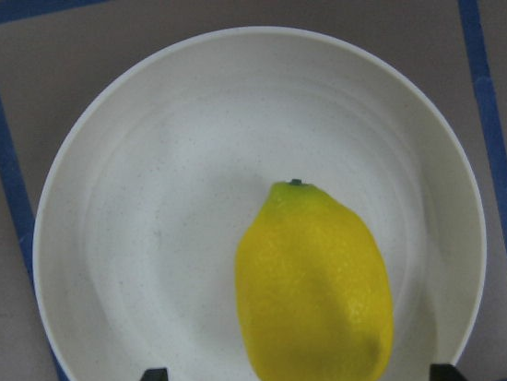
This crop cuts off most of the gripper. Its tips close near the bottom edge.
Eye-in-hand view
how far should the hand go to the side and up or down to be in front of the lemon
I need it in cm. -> 1 cm to the right, 3 cm up
